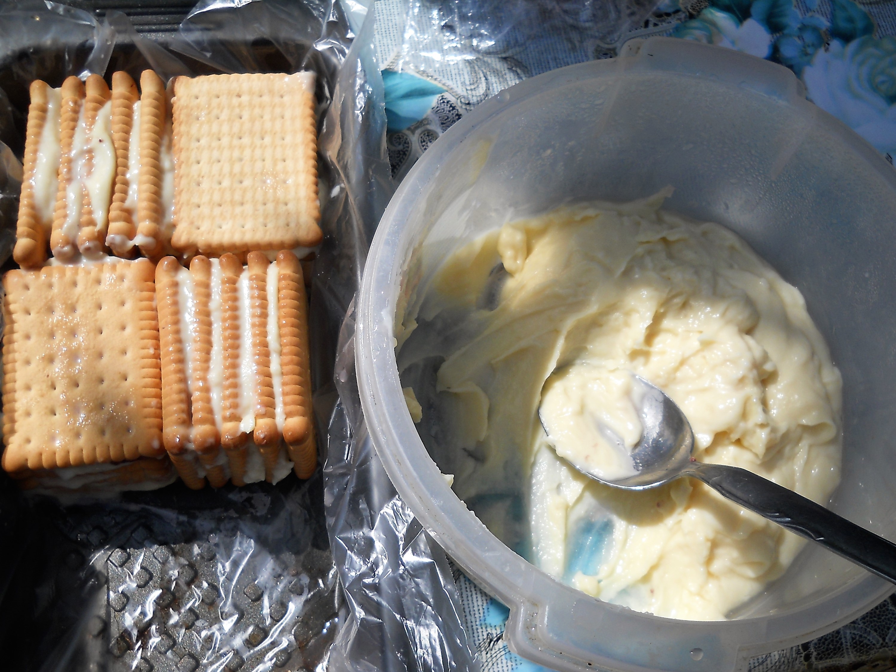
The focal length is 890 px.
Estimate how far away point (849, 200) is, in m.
0.260
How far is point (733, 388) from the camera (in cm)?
25.7
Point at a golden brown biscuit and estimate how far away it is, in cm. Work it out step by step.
Location: (202, 376)
Edges: (198, 256), (212, 486)
Size in pixels = sqrt((212 - 198)^2 + (486 - 256)^2) = 230 px
True size: about 7.0 cm
Distance = focal length * true size / size in pixels = 890 * 7.0 / 230 = 27.1 cm
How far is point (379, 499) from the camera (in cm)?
26.9
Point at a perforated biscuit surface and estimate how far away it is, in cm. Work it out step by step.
Location: (246, 162)
Edges: (244, 250), (246, 74)
Size in pixels = sqrt((246 - 244)^2 + (250 - 74)^2) = 176 px
True size: about 5.8 cm
Distance = focal length * true size / size in pixels = 890 * 5.8 / 176 = 29.3 cm
